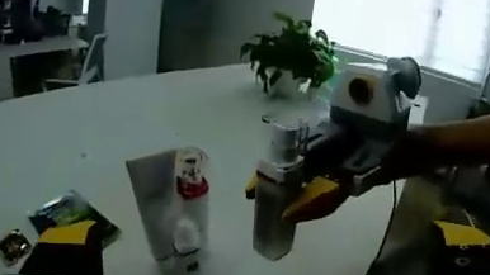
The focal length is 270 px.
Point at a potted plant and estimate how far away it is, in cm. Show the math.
Position in the image: (296, 56)
Edge pixels: (267, 34), (319, 86)
Span in pixels = √((319 - 267)² + (86 - 34)²) = 74 px
Real span ≈ 32.1 cm
Distance = focal length × real span / span in pixels = 270 × 32.1 / 74 = 117.1 cm
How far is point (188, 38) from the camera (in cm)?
358.9
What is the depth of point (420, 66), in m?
2.118
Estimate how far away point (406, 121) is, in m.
0.252
